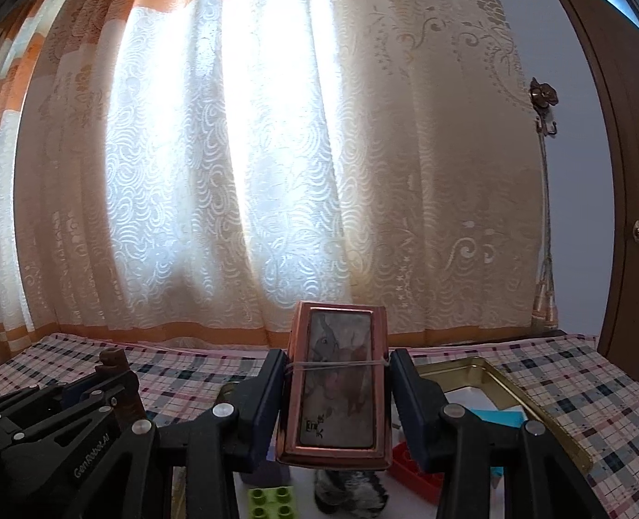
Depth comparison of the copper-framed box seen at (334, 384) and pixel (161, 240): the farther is pixel (161, 240).
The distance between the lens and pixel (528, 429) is 2.2 in.
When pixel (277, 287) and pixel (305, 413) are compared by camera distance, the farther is pixel (277, 287).
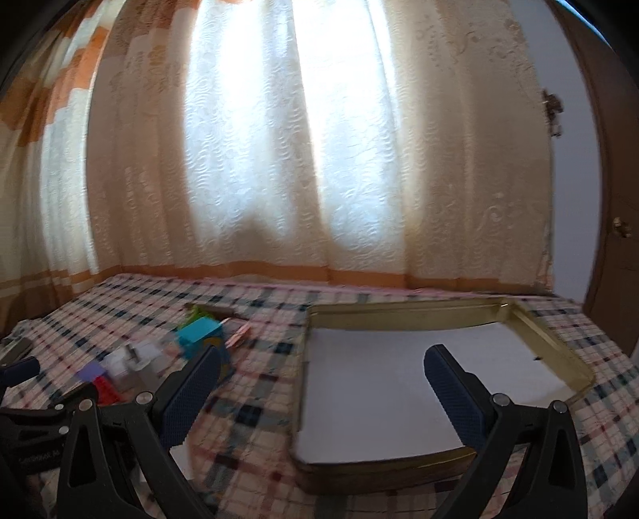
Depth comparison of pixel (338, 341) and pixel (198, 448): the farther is pixel (338, 341).
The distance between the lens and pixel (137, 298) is 16.1 in.
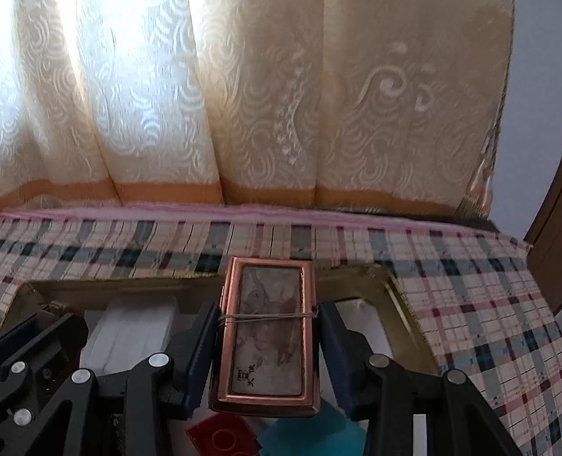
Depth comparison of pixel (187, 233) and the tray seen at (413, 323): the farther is pixel (187, 233).
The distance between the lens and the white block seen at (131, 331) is 5.4 in.
